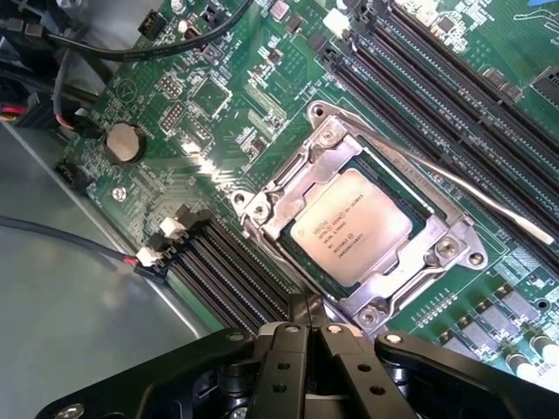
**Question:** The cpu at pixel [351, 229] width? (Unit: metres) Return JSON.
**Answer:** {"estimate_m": 0.042}

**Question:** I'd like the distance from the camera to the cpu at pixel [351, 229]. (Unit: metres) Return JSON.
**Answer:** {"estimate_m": 0.150}

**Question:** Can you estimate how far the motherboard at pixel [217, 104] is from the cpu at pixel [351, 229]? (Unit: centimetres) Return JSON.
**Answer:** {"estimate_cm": 8.8}

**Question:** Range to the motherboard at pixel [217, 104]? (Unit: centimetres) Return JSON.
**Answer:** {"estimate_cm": 16.9}

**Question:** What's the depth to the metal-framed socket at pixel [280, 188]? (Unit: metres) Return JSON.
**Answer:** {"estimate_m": 0.159}

